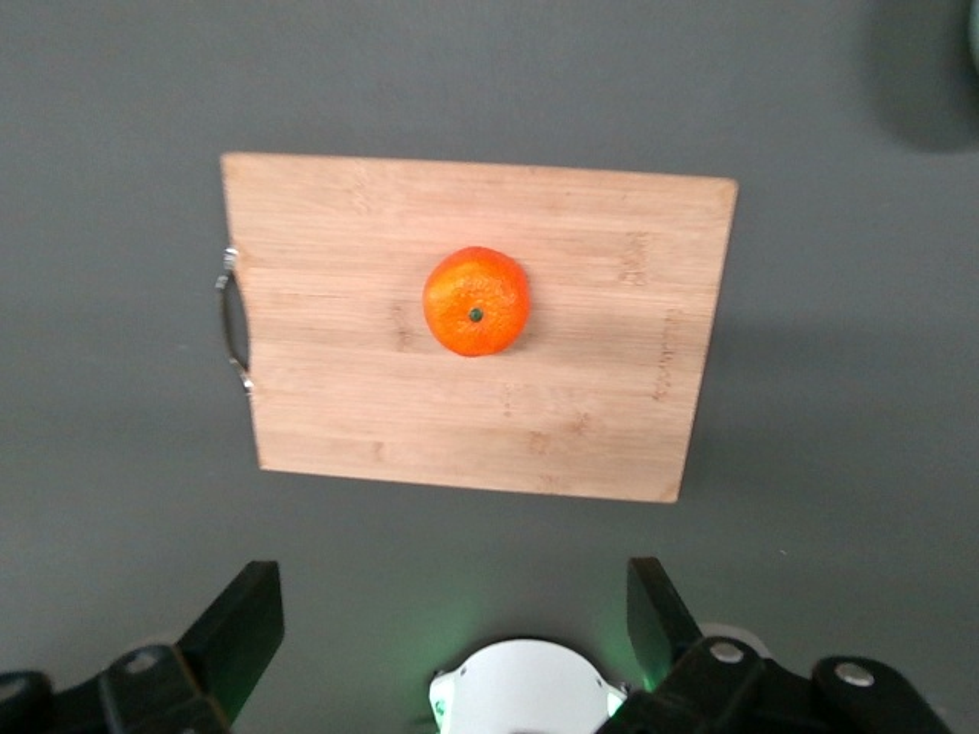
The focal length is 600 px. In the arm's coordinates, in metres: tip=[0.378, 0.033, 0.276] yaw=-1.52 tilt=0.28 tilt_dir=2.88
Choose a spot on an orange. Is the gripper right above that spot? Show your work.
Orange: at (478, 291)
Going straight down, the gripper lands at: (507, 349)
Offset right in the image: about -0.017 m
Offset up in the image: about 0.039 m
Image right, in the arm's axes = (cos(yaw), sin(yaw)) = (cos(-1.52), sin(-1.52)) = (0.051, -0.999)
Image up, in the arm's axes = (-sin(yaw), cos(yaw)) = (0.999, 0.051)
Move = offset right * image right + offset up * image up = -0.017 * (0.051, -0.999) + 0.039 * (0.999, 0.051) = (0.038, 0.019) m
New position = tip + move = (0.378, 0.033) + (0.038, 0.019) = (0.416, 0.052) m
Length of the move = sqrt(0.038^2 + 0.019^2) = 0.042 m
Lined up (within 0.02 m)? 0.042 >= 0.02, so no
